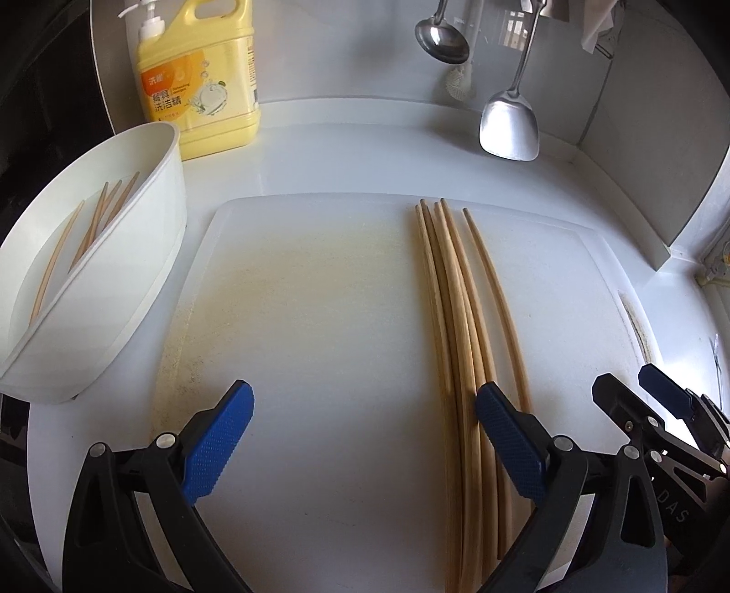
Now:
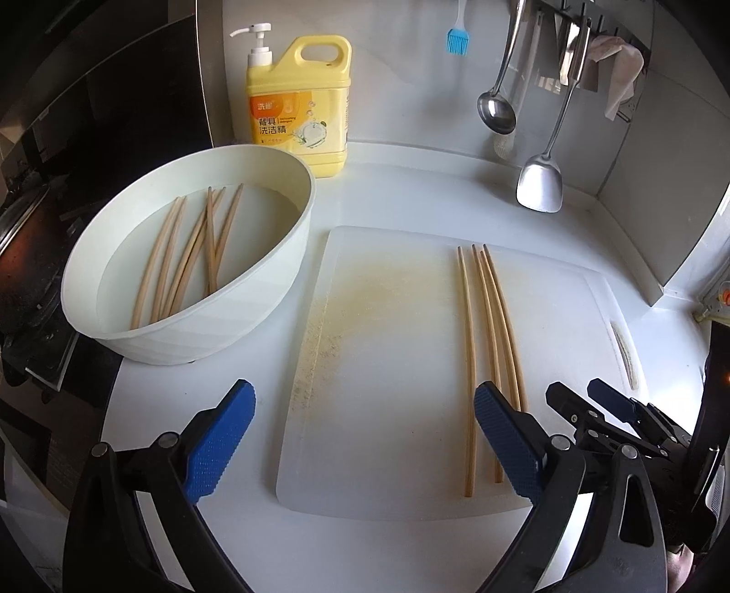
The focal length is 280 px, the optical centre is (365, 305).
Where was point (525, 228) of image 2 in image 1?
[495, 178]
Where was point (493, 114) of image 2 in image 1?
[438, 42]
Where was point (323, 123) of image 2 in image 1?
[221, 83]
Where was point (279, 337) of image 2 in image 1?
[145, 365]
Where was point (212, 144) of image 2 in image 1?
[114, 136]
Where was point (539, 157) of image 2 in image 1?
[504, 93]
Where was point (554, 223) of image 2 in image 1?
[531, 173]
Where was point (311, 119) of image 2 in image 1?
[207, 81]
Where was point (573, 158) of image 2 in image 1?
[546, 101]
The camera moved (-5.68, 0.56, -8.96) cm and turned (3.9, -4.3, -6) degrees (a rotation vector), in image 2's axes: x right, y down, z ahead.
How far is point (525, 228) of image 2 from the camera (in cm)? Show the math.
In image 1: (495, 178)
Lens distortion: too large to triangulate
Depth by eye: about 35.9 cm
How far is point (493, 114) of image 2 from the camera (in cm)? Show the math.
In image 1: (438, 42)
Lens distortion: too large to triangulate
Depth by eye: about 29.5 cm
